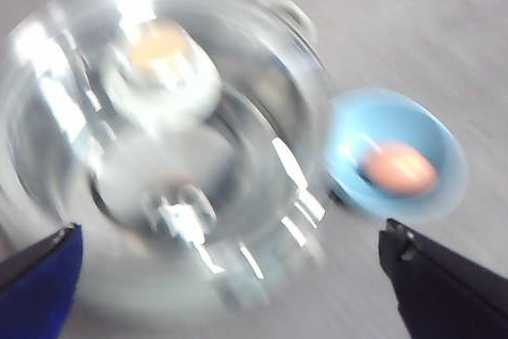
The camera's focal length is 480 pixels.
Input: Compute the lateral displacement of the egg at (394, 165) from the center of the fingertips. Measure in cm. No need to be exact. Answer in JSON. Positive means right.
Output: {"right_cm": 14}
Input: Given the gripper's current pointing direction, how far ahead of the fingertips is the egg at (394, 165) (cm)? No need to be exact. Answer in JSON.
Output: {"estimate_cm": 28}
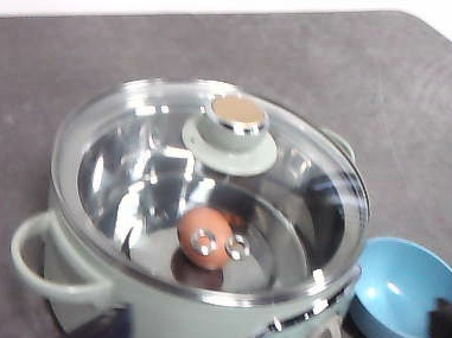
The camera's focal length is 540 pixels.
Input: Compute the lateral displacement of the lid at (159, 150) from the center of the fingertips. Measure in cm. No need to be exact. Answer in JSON. Use signs: + is right.
Output: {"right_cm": -10}
Input: Given the gripper's current pointing direction, how far ahead of the fingertips is the egg at (204, 231) (cm)? No need to be exact. Answer in JSON.
Output: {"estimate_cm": 28}
